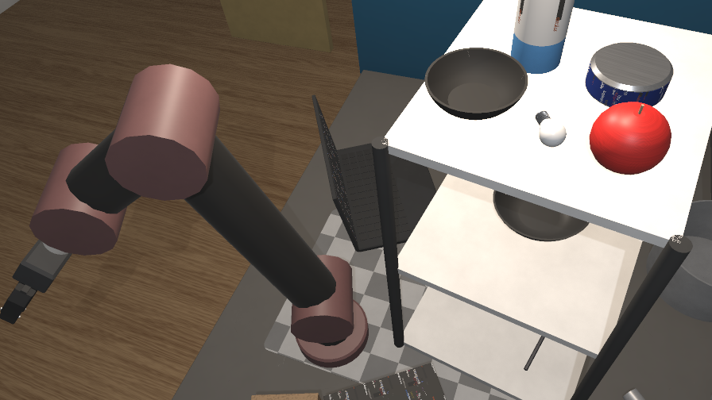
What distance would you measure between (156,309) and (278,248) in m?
1.32

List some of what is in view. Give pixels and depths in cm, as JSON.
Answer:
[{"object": "hex key", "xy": [534, 353], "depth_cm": 97.4}, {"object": "bulb", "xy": [550, 130], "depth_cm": 56.2}, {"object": "bowl", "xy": [476, 82], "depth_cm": 65.1}, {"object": "can", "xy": [628, 75], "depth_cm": 58.7}]

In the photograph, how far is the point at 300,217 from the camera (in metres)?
1.25

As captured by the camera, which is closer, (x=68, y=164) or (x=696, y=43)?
(x=696, y=43)

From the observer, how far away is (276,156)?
2310 millimetres

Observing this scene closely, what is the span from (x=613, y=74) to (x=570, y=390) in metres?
0.58

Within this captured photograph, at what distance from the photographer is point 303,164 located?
2.27 meters

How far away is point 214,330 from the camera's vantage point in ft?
3.58

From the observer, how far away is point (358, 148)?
4.416 ft

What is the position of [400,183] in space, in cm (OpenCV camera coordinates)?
(10.4, -3.8, 126.2)

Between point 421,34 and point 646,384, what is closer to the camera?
point 646,384

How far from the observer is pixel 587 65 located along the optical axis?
656 millimetres

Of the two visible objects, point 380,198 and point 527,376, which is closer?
point 380,198

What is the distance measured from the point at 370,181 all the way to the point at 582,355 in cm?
57.9

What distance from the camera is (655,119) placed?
0.50 meters

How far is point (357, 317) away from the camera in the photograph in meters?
1.04

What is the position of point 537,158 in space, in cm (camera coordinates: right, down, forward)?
(19.2, -4.4, 57.3)

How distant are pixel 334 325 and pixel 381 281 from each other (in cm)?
23.9
